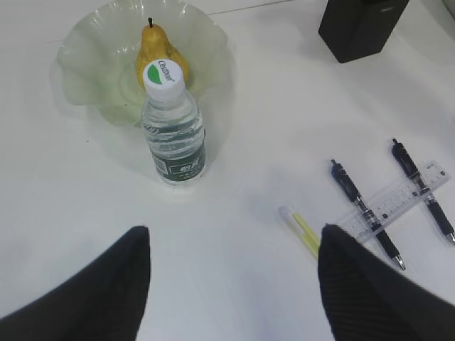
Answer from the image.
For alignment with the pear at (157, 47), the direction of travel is left.
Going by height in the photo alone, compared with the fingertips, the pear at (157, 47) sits higher.
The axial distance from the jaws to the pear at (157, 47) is 0.347 m.
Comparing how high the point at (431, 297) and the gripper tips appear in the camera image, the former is lower.
